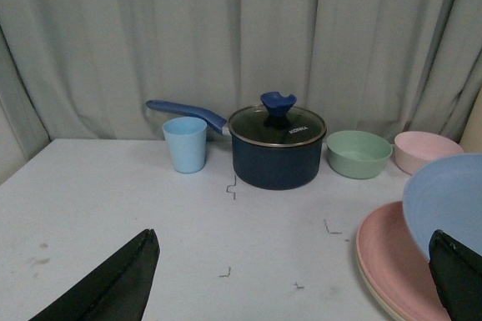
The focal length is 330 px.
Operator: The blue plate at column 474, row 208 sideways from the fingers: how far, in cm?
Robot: Right by 24 cm.
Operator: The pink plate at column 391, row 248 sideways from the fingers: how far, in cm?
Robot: Right by 17 cm.
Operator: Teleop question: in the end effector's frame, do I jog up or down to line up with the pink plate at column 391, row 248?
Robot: Down.
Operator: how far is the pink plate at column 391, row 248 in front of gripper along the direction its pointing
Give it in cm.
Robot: Approximately 24 cm.
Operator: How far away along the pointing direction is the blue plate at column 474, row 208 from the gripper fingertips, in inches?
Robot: Approximately 9 in.
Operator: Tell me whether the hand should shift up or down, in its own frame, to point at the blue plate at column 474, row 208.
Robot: Down.
